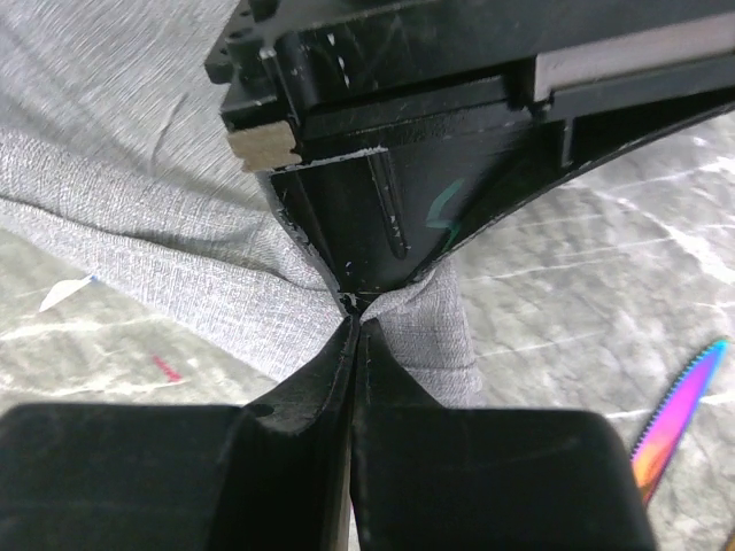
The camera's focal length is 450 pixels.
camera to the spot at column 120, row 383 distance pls Depth: 0.190 meters.
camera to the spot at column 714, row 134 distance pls Depth: 0.178 meters.
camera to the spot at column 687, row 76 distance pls Depth: 0.066 meters.
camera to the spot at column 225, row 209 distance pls Depth: 0.166 meters.
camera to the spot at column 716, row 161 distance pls Depth: 0.181 meters.
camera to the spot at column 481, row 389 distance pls Depth: 0.199 meters.
